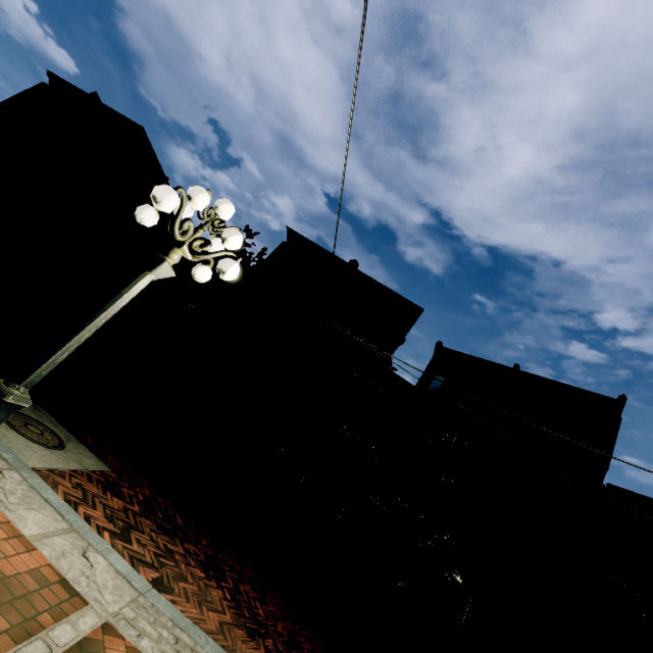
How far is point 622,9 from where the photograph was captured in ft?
245

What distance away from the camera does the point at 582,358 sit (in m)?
76.9

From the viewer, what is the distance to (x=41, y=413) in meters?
6.04

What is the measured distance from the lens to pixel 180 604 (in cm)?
383

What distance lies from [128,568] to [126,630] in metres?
0.85

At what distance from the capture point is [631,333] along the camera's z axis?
2906 inches

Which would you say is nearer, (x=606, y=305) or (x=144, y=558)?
(x=144, y=558)

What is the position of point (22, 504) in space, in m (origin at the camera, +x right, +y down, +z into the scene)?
(-2.98, 1.75, 3.21)

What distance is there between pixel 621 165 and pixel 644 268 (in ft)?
83.5

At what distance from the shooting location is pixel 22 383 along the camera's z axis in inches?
114

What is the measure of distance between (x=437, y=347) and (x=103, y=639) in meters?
22.7

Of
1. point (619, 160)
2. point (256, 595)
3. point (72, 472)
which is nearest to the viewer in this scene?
point (72, 472)

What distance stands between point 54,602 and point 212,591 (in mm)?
2741

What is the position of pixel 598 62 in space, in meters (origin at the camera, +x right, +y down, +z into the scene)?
(65.12, -63.16, 78.19)

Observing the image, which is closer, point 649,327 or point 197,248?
point 197,248

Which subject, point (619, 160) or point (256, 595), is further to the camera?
point (619, 160)

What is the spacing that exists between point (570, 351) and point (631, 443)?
21.6 meters

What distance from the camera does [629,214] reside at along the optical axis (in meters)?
76.9

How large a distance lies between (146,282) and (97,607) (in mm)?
2904

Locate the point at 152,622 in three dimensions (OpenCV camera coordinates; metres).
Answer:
(-1.60, 2.72, 3.00)

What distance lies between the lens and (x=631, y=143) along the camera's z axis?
77.0 meters

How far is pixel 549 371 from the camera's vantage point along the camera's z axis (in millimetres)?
79000

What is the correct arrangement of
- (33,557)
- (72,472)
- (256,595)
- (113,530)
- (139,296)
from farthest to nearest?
1. (139,296)
2. (256,595)
3. (72,472)
4. (113,530)
5. (33,557)
